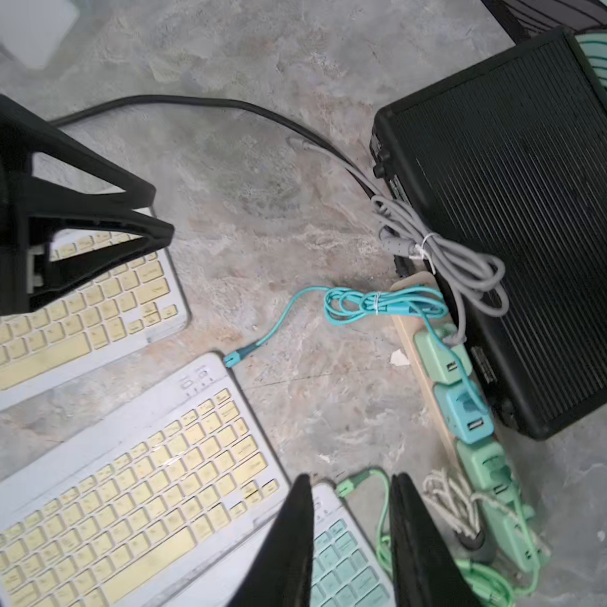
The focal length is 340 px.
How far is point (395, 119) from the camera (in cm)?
30.0
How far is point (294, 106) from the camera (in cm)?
36.2
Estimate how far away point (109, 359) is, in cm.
31.8
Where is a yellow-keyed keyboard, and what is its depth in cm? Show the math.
Pixel: (134, 513)
Opposite edges: (98, 459), (165, 569)
Size in the image = √((165 - 98)² + (569 - 459)²) = 129 px
Actual size ≈ 10.8 cm
Distance from the camera = focal length · actual size / size in the image = 340 · 10.8 / 129 = 28.5 cm
